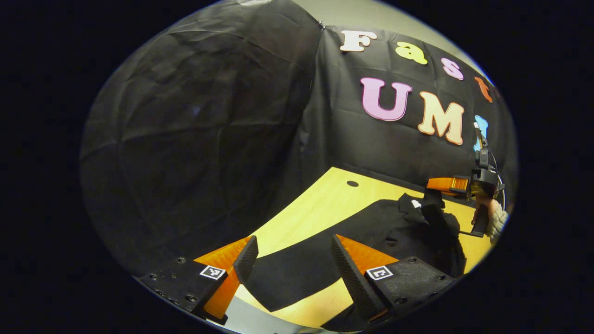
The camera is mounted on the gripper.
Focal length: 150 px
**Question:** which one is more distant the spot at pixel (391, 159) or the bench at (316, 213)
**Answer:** The spot at pixel (391, 159) is deeper.

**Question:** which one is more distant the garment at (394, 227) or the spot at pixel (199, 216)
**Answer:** The spot at pixel (199, 216) is deeper.

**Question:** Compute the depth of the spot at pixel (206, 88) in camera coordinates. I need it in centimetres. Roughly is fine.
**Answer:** Roughly 31 centimetres.

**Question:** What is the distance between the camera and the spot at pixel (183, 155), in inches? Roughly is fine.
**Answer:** About 13 inches from the camera.

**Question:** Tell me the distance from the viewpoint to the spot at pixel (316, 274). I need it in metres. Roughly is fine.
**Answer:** Estimated at 0.19 metres.

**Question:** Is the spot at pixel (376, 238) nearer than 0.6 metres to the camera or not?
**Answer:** yes

